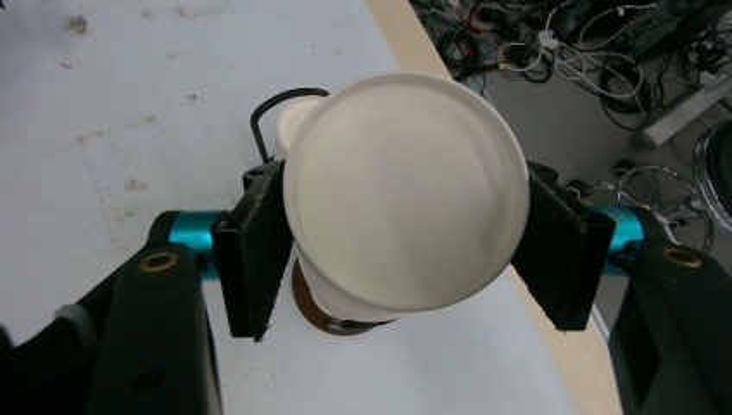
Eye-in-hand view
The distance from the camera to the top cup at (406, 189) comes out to 10.0 centimeters.
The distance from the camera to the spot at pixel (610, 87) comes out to 139.8 centimeters.
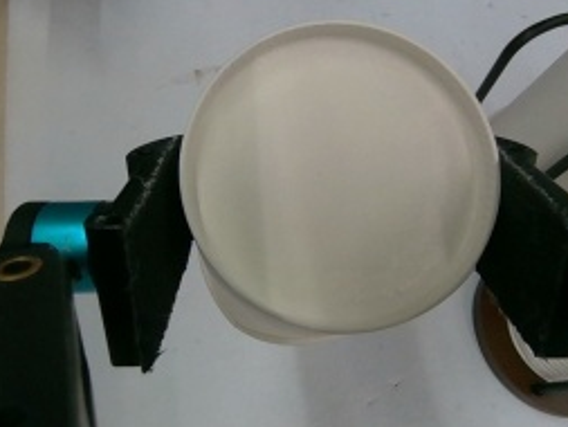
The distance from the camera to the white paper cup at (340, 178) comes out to 9.9 centimeters.
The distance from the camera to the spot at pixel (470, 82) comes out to 39.6 centimeters.
